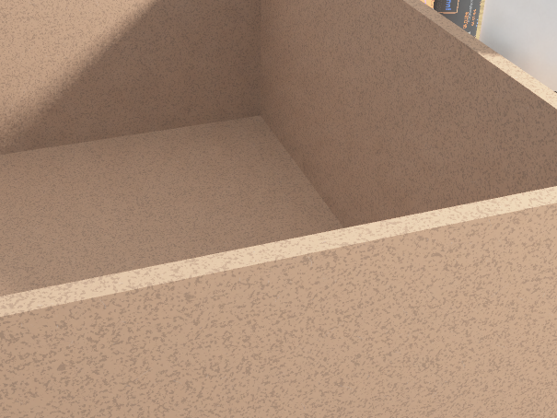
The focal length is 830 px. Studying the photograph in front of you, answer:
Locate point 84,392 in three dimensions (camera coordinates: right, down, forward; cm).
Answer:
(-5.4, 5.1, 22.9)

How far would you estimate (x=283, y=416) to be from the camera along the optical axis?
26.3cm

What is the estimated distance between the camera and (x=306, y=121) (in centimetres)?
56.5

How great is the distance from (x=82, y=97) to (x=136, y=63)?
1.84 inches

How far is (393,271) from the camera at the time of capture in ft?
0.806

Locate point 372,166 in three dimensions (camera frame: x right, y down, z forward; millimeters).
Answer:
(54, -25, 474)

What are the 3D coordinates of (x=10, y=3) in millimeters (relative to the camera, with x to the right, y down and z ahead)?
(-179, -138, 550)

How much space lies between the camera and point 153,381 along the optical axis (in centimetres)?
23.6

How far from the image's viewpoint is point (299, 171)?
0.592m

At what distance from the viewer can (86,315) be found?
0.215 m

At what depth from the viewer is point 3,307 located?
0.209 metres

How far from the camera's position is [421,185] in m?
0.421

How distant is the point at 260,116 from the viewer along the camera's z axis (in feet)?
2.173

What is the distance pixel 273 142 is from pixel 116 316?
418 millimetres
